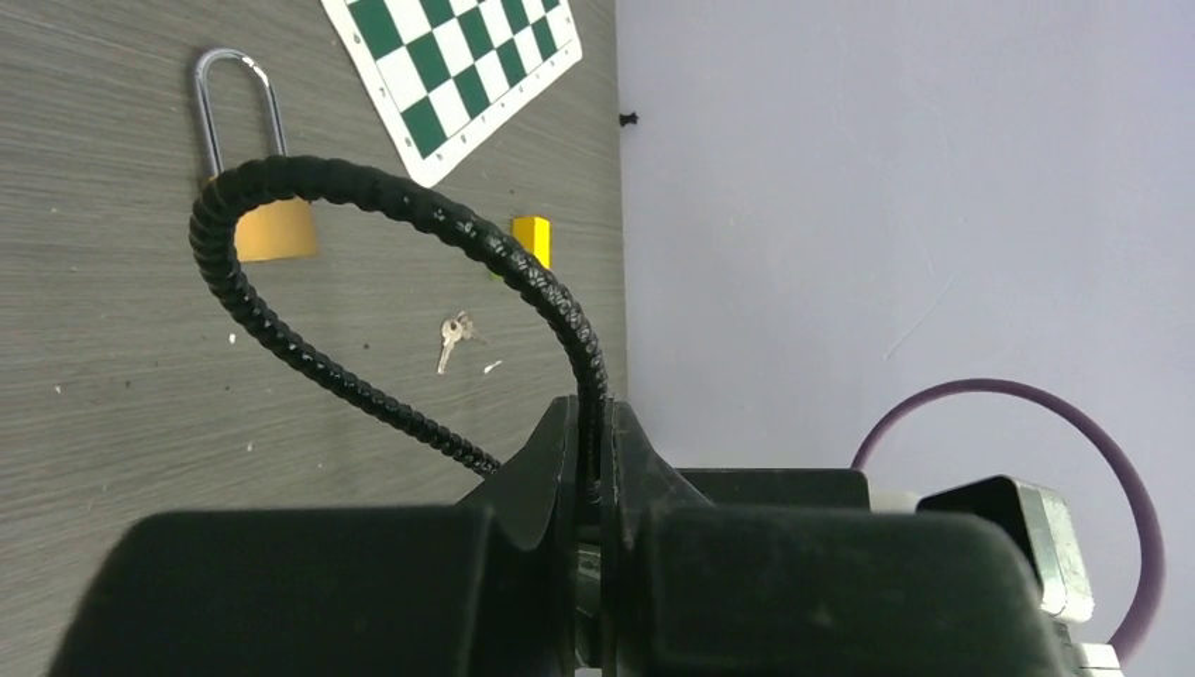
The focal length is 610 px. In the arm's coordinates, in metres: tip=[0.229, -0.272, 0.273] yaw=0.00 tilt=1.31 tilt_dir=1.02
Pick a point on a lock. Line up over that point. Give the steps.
Lock: at (275, 229)
Where the gripper would land: (61, 408)
Offset right in the picture ≈ 0.084 m
Offset up in the picture ≈ 0.100 m
Picture right, in the arm's axes = (cos(yaw), sin(yaw)) = (cos(0.00), sin(0.00)) = (1.000, 0.000)
Picture up, in the arm's axes = (-sin(yaw), cos(yaw)) = (0.000, 1.000)
Move = offset right × picture right + offset up × picture up = 0.084 × (1.000, 0.000) + 0.100 × (0.000, 1.000) = (0.084, 0.100) m
Goal = tip + move = (0.229, -0.272) + (0.084, 0.100) = (0.313, -0.172) m
Length of the move = √(0.084² + 0.100²) = 0.131 m
Lined up before moving (within 0.02 m)? 0.131 ≥ 0.02, so no
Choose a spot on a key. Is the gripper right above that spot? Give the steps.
Key: at (450, 330)
Where the gripper would land: (61, 408)
Offset right in the picture ≈ 0.251 m
Offset up in the picture ≈ 0.060 m
Picture right, in the arm's axes = (cos(yaw), sin(yaw)) = (cos(0.00), sin(0.00)) = (1.000, 0.000)
Picture up, in the arm's axes = (-sin(yaw), cos(yaw)) = (0.000, 1.000)
Move = offset right × picture right + offset up × picture up = 0.251 × (1.000, 0.000) + 0.060 × (0.000, 1.000) = (0.251, 0.060) m
Goal = tip + move = (0.229, -0.272) + (0.251, 0.060) = (0.480, -0.212) m
Length of the move = √(0.251² + 0.060²) = 0.258 m
Lined up (within 0.02 m)? 0.258 ≥ 0.02, so no
